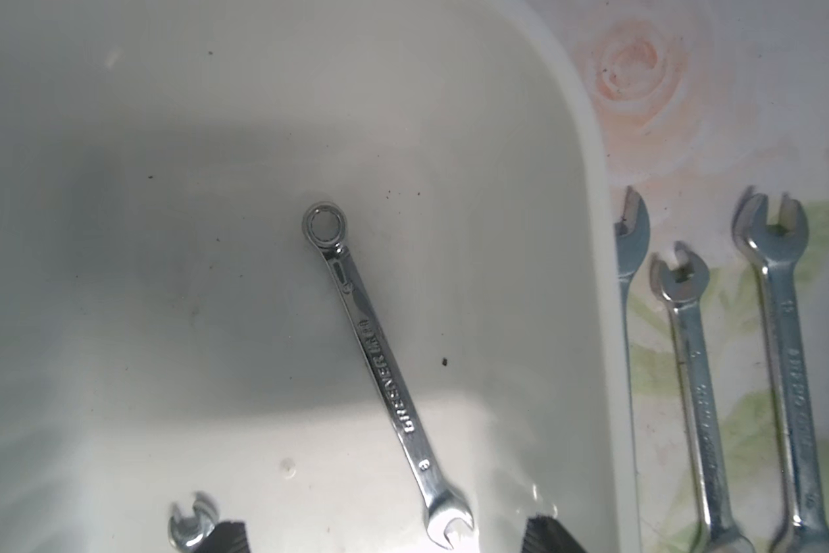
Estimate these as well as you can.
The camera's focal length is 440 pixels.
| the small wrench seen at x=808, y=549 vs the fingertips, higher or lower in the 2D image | lower |
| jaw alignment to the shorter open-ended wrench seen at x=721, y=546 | 129 millimetres to the right; 79 millimetres down |
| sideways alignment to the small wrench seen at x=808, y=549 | 167 millimetres to the right |
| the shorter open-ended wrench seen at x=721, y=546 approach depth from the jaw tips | 44 millimetres |
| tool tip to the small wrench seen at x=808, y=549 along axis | 46 millimetres |
